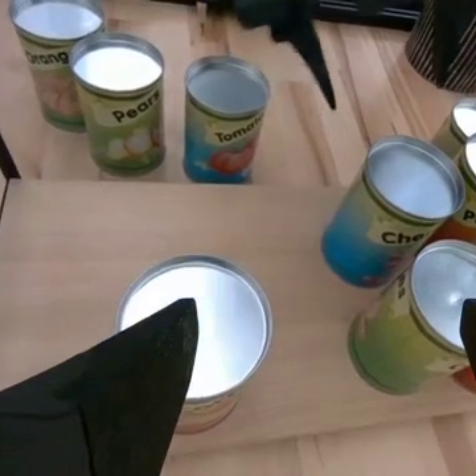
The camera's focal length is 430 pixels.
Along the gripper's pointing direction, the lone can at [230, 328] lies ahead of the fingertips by 7cm.
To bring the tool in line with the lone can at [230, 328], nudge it left.
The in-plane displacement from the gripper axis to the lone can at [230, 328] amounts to 4cm to the left and 5cm down.
